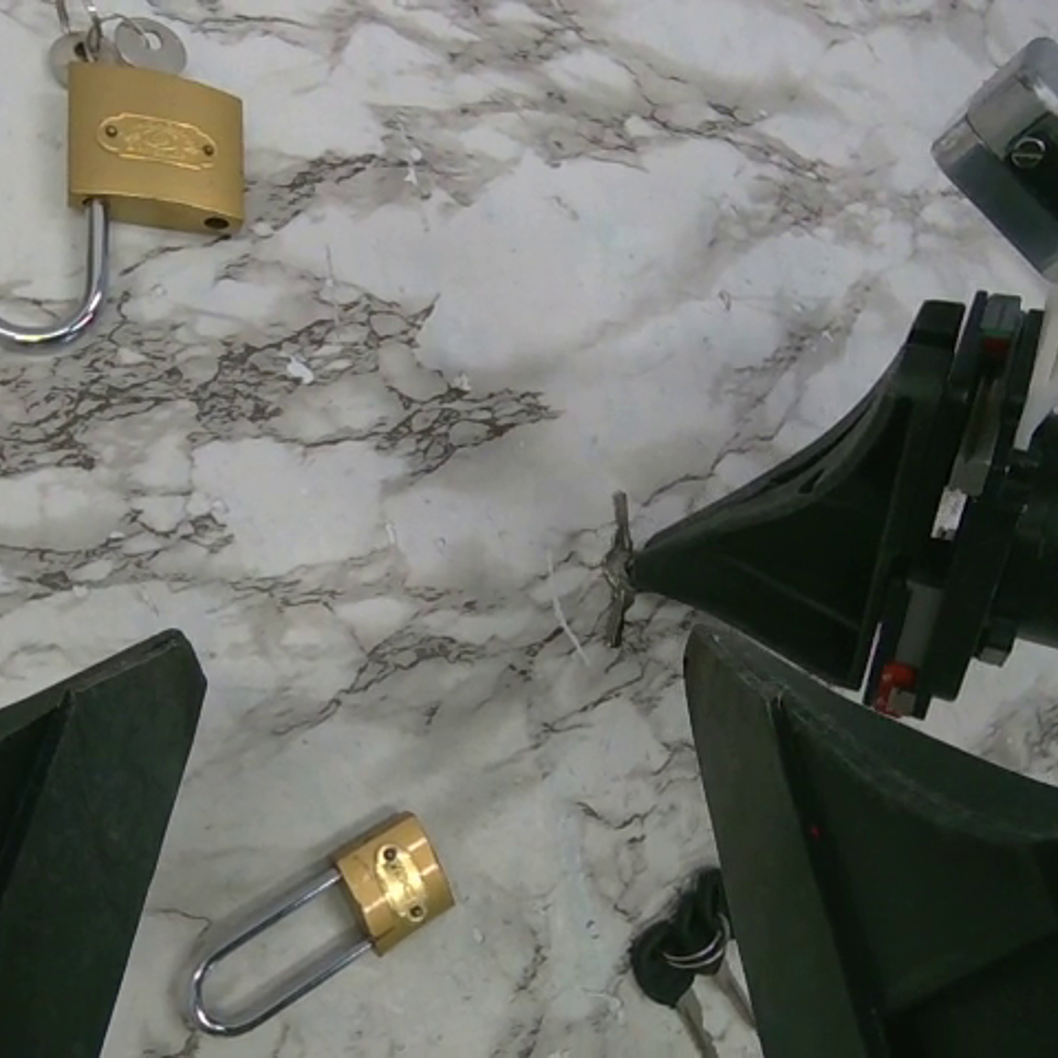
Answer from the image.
[request] Work out how far the small brass padlock at (x=393, y=880) is from the silver key at (x=148, y=45).
[reply] approximately 25.3 centimetres
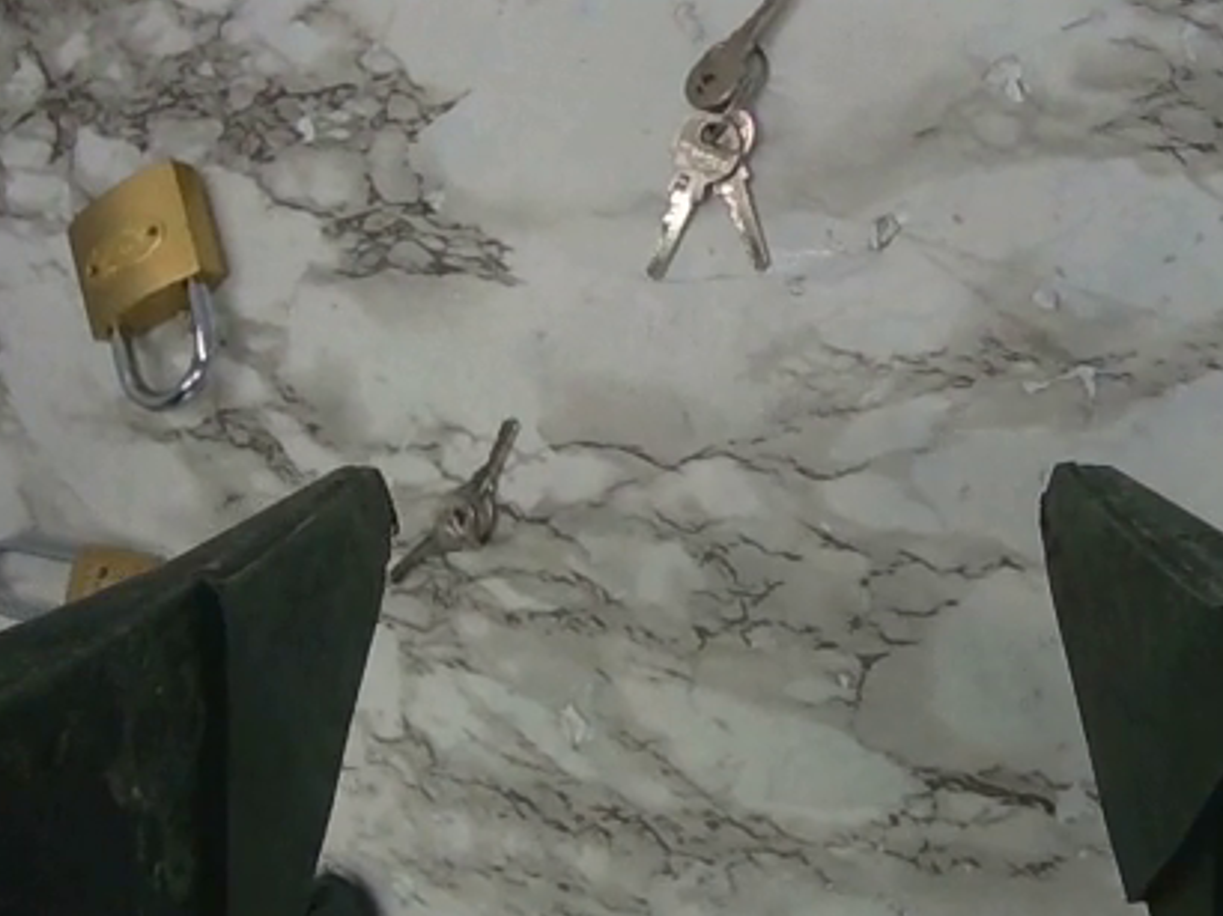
[request] Work out how far the silver key at (x=735, y=70) is from the brass padlock at (x=150, y=264).
[reply] approximately 18.8 centimetres
